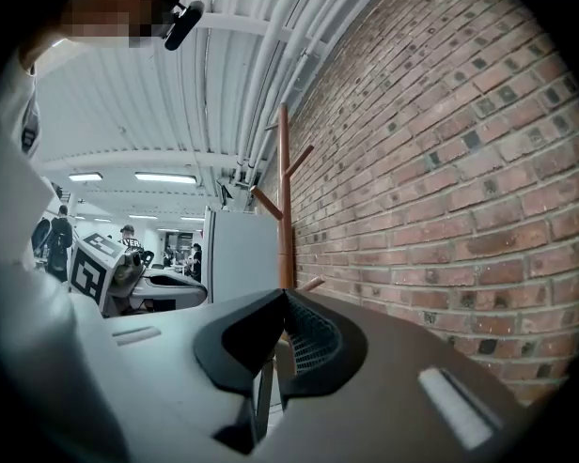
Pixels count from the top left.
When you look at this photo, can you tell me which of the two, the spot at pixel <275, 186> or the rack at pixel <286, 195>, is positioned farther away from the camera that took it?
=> It's the spot at pixel <275, 186>.
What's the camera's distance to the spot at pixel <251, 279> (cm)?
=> Estimated at 80.1cm.
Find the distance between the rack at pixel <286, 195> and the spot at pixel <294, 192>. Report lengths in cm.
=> About 76.4cm, straight-line.
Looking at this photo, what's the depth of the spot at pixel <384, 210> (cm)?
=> Maybe 39.8cm.
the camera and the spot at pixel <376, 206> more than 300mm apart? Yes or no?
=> yes
